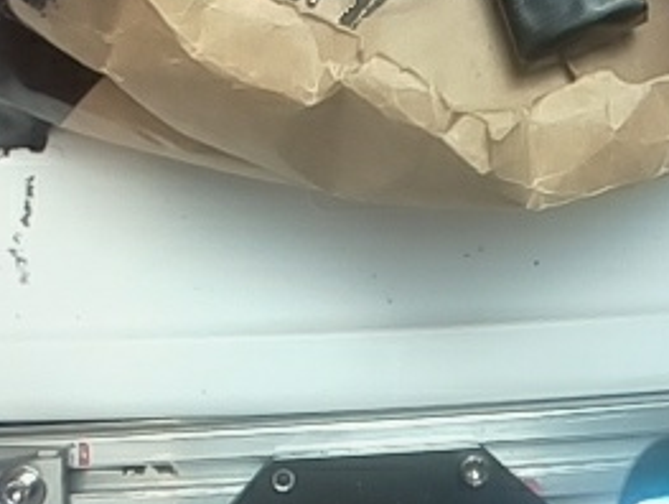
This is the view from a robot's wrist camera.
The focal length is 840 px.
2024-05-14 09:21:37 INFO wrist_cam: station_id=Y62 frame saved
Input: What's the camera depth reading for pixel (510, 403)? No need to be exact.
Output: 0.29 m
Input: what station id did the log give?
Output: The station id is Y62.
Input: Looking at this photo, what's the depth of pixel (606, 304)? No need to be exact.
Output: 0.29 m
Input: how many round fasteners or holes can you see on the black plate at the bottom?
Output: Two are visible, one near each upper corner.
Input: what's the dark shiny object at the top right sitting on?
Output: It's on the crumpled brown paper.
Input: Need the closer of pixel (245, 311) and the spot near (571, 143) to the camera.
Output: the spot near (571, 143)
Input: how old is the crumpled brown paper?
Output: Can't tell its age from a photo.
